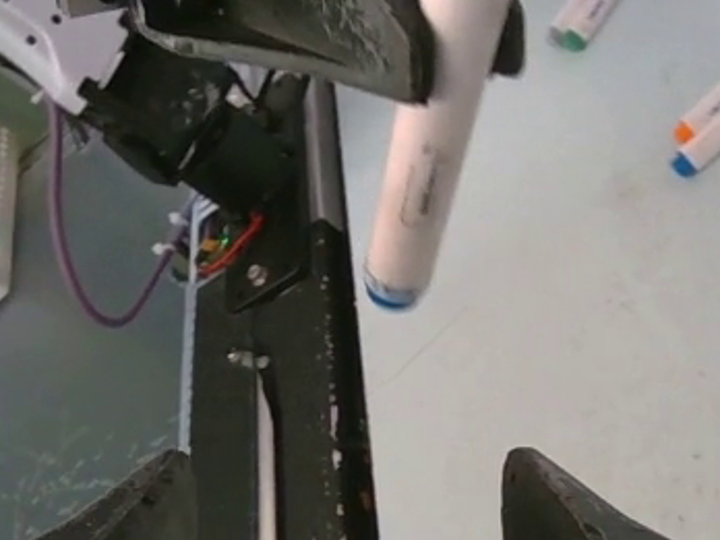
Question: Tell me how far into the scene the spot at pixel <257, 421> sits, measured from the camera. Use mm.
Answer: 527mm

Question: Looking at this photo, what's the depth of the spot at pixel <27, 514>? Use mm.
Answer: 650mm

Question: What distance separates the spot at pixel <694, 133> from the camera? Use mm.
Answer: 417mm

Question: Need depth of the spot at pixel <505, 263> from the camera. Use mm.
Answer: 466mm

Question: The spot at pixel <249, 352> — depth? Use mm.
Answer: 564mm

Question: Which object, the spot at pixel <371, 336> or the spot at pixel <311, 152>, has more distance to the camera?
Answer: the spot at pixel <311, 152>

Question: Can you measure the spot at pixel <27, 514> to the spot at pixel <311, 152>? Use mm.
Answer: 341mm

